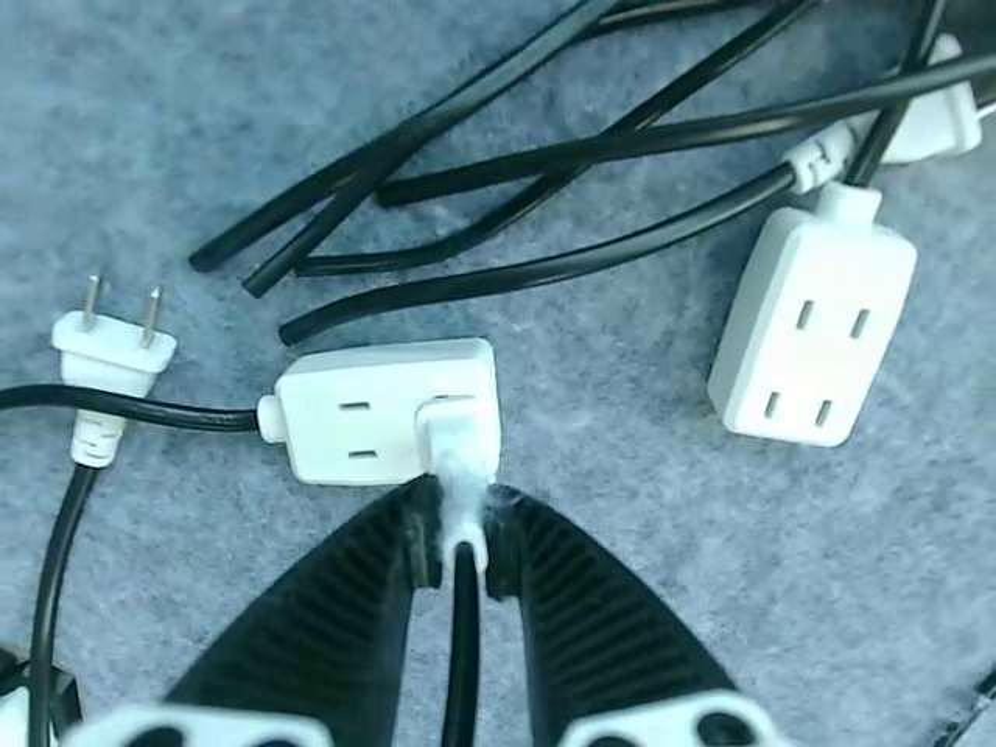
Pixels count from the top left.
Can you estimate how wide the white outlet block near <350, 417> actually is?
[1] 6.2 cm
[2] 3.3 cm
2
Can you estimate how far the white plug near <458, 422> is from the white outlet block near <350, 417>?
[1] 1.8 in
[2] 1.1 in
2
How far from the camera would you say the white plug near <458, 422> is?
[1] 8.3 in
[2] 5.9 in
2
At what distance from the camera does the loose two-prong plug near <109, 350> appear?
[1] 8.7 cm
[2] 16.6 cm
2
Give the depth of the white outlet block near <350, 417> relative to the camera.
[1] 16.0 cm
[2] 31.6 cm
1
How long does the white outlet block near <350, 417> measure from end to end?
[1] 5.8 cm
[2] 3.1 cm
1
